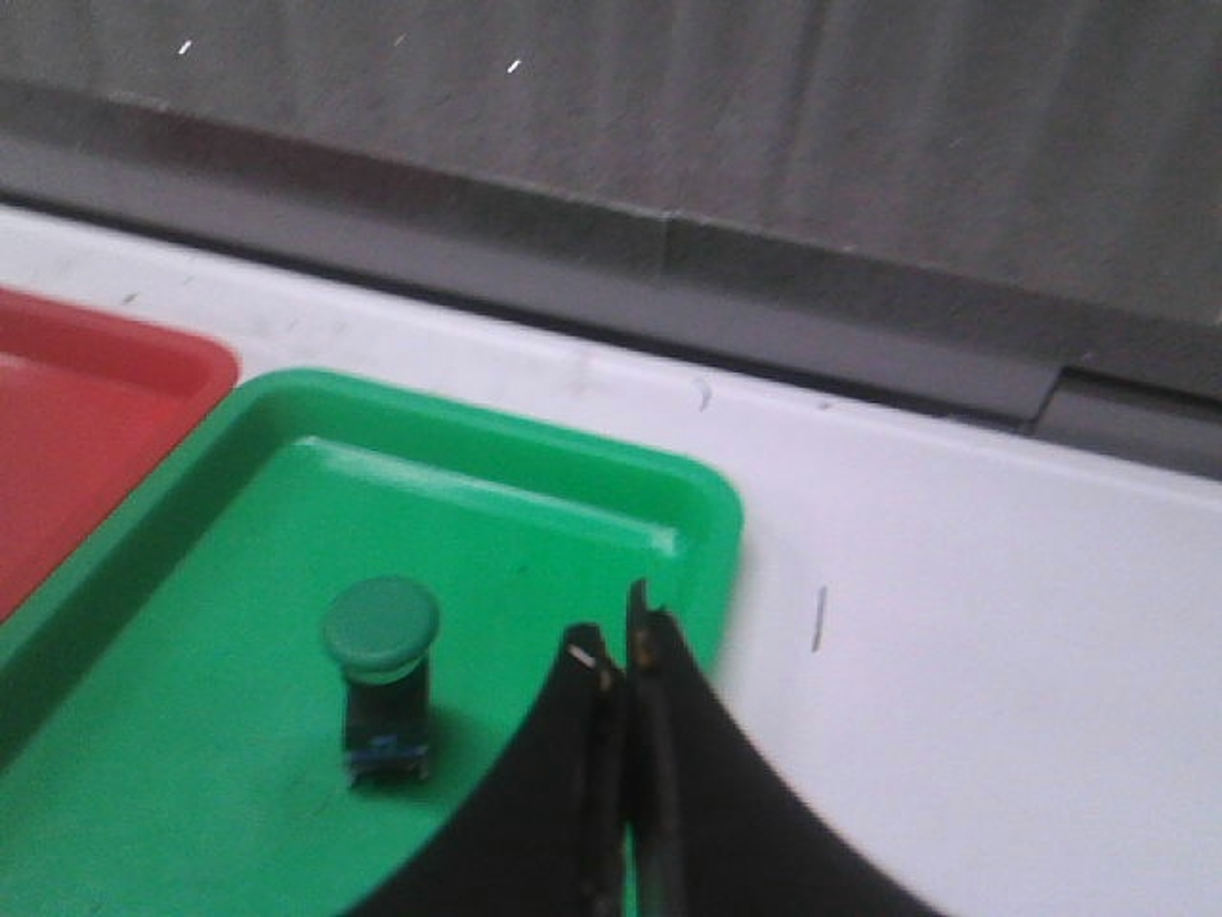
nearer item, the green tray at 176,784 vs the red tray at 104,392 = green tray
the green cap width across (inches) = 1.5
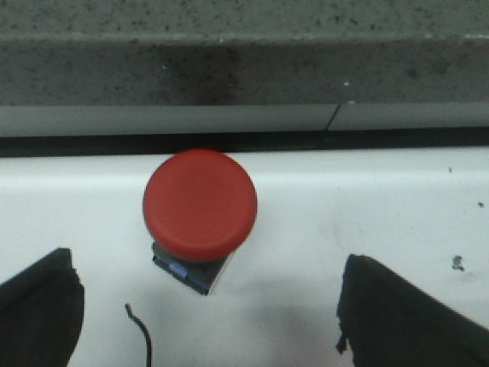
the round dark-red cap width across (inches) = 1.5
